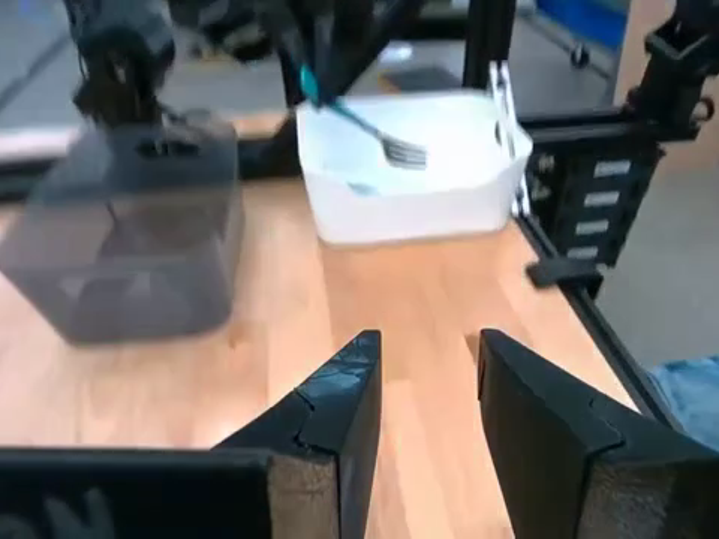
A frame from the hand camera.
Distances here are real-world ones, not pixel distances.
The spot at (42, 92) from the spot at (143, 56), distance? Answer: 327.8 centimeters
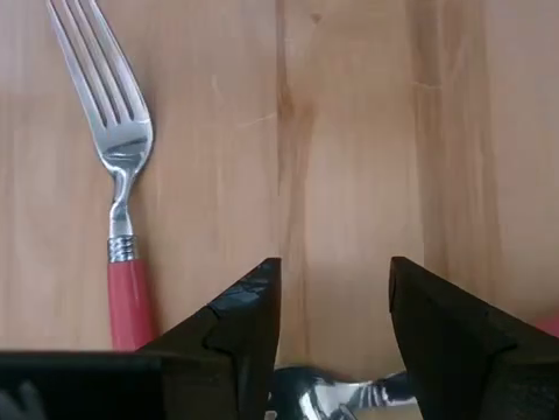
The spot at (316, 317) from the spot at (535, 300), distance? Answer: 6.8 centimeters
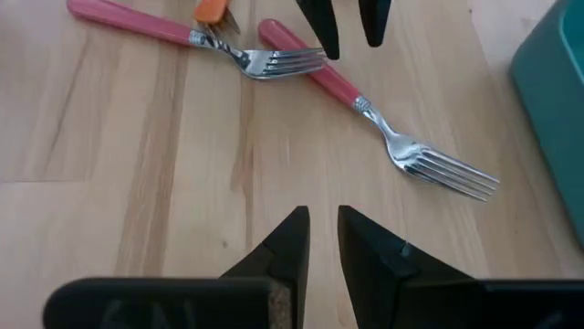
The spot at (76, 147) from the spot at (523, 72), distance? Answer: 30.2 centimeters
